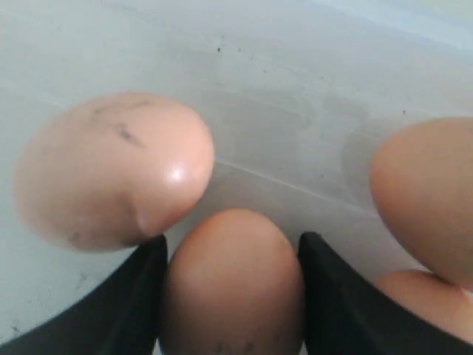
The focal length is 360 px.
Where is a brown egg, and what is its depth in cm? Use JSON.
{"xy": [233, 296], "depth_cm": 8.8}
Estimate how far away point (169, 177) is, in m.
0.091
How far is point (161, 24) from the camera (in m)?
0.123
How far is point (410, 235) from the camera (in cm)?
9.3
